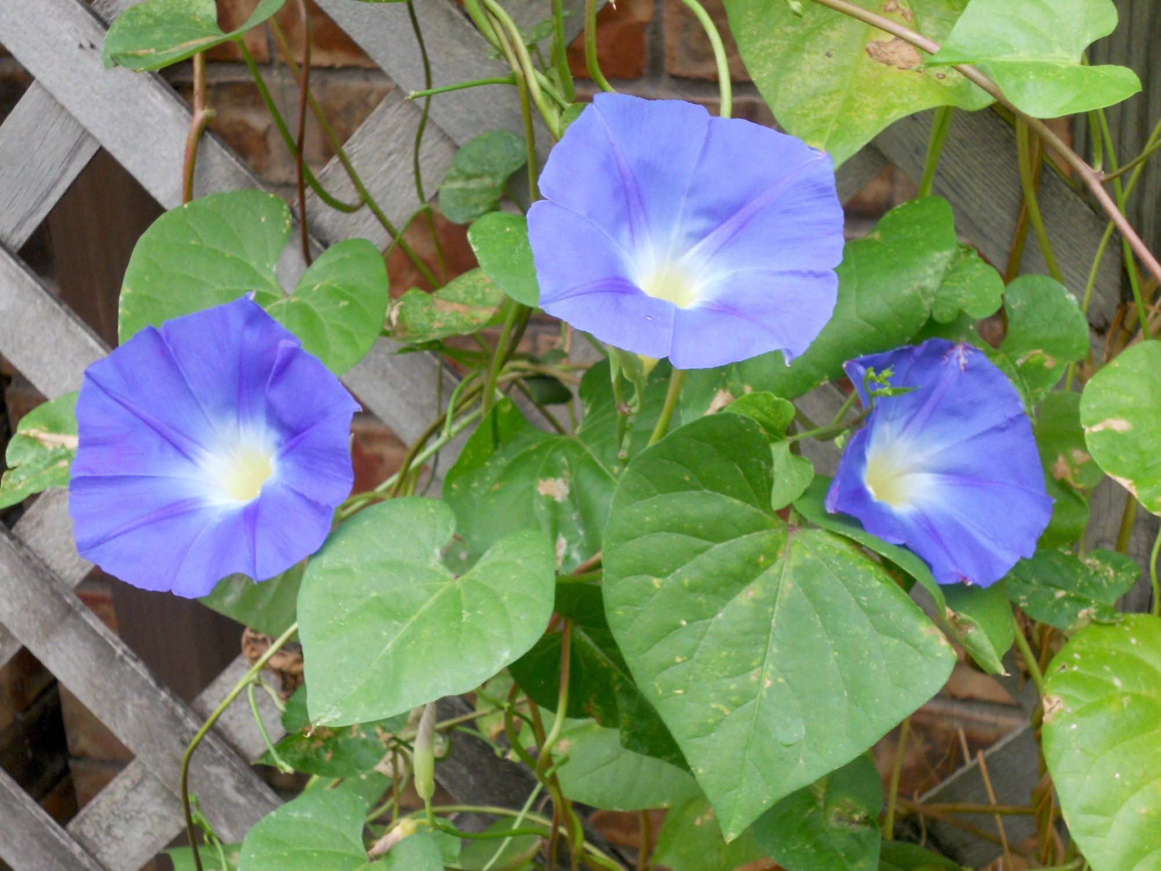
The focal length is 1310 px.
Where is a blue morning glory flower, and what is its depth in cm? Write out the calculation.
Pixel: (686, 233)
Edge pixels: (540, 189), (837, 280)
Apparent size = sqrt((837 - 540)**2 + (280 - 189)**2) = 311 px
Real size ~ 7.8 cm
Depth = focal length * real size / apparent size = 1310 * 7.8 / 311 = 32.9 cm
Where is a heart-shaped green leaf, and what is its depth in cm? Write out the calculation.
Pixel: (753, 623)
Edge pixels: (649, 449), (840, 763)
Apparent size = sqrt((840 - 649)**2 + (763 - 449)**2) = 368 px
Real size ~ 9.2 cm
Depth = focal length * real size / apparent size = 1310 * 9.2 / 368 = 32.7 cm
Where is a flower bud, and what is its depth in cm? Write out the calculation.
Pixel: (425, 753)
Edge pixels: (424, 800), (428, 704)
Apparent size = sqrt((428 - 424)**2 + (800 - 704)**2) = 96 px
Real size ~ 2.7 cm
Depth = focal length * real size / apparent size = 1310 * 2.7 / 96 = 36.8 cm
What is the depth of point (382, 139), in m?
0.474
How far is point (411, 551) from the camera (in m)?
0.356
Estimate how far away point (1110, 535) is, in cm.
46.0
